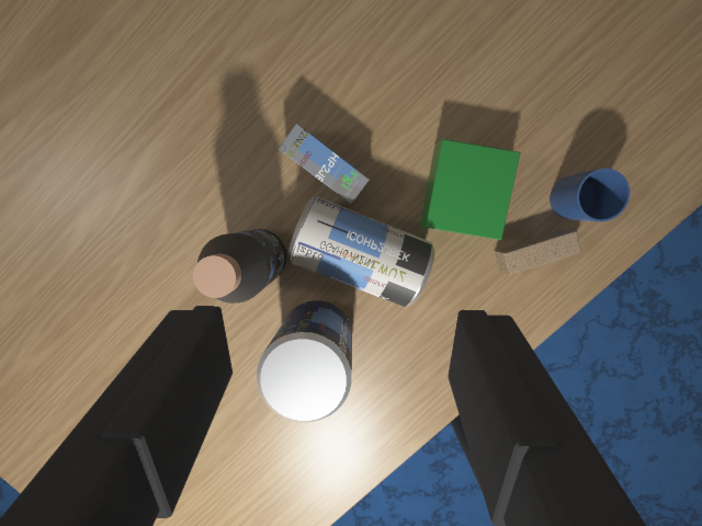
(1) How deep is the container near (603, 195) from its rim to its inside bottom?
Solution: 43mm.
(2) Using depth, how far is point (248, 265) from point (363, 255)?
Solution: 95mm.
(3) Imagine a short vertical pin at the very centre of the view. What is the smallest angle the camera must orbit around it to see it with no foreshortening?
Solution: 82°.
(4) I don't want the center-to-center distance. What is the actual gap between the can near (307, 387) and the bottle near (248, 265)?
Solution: 36mm.
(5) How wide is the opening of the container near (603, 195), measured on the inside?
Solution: 42mm.
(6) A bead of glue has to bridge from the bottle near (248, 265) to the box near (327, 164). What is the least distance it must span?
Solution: 70mm.
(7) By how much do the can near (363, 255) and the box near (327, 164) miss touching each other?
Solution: 5mm.
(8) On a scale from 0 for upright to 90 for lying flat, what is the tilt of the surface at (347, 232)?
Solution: 65°.
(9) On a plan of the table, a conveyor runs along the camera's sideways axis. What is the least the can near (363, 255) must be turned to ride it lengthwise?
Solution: 22°.
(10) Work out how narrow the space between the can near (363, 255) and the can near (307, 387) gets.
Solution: 31mm.
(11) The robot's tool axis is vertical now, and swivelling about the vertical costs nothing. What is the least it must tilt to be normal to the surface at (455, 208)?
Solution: 0°.
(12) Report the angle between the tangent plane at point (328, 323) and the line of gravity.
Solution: 0°.
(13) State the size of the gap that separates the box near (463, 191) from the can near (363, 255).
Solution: 11mm.
